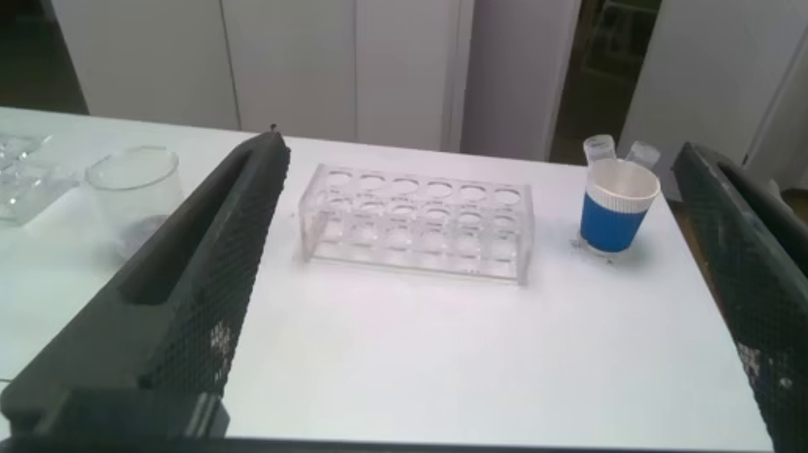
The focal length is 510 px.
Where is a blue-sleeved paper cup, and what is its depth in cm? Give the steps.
Position in the image: (622, 187)
Opposite edges: (613, 251), (627, 161)
Span in the image = √((627 − 613)² + (251 − 161)²) = 91 px
Physical span ≈ 10.2 cm
Depth = focal length × physical span / span in the image = 510 × 10.2 / 91 = 57.2 cm
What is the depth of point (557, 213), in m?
0.64
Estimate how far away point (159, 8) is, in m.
1.39
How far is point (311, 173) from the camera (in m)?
0.68
